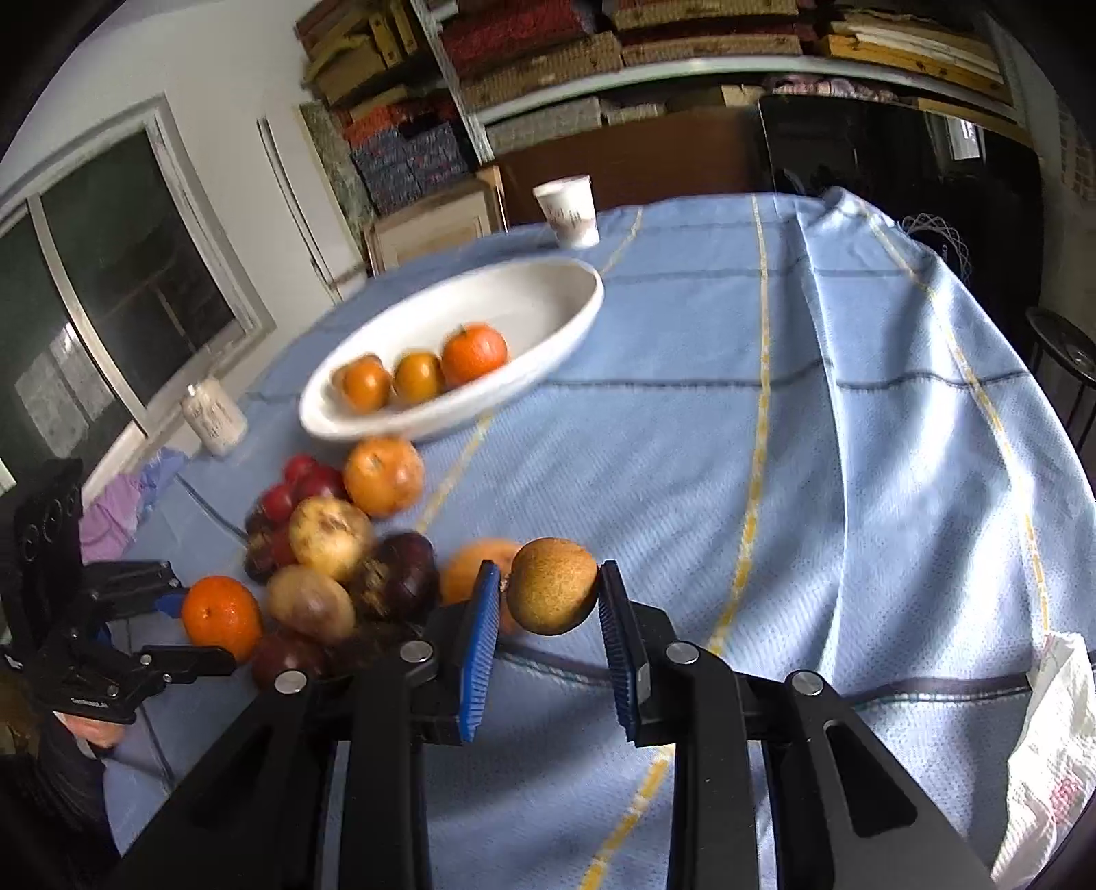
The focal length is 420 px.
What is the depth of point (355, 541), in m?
0.189
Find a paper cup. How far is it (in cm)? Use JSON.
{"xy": [565, 199], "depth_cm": 43.6}
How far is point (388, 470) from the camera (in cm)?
20.8
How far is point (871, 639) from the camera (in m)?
0.103
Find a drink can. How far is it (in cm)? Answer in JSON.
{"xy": [211, 412], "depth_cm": 37.1}
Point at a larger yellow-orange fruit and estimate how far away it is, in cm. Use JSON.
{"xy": [382, 474], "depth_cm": 20.7}
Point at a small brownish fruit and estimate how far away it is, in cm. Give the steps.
Pixel: (549, 591)
Opposite edges: (549, 635), (553, 538)
Size in the image = √((553 − 549)² + (635 − 538)²) = 97 px
Physical size ≈ 2.9 cm
Distance from the camera = focal length × physical size / size in the image = 420 × 2.9 / 97 = 12.6 cm
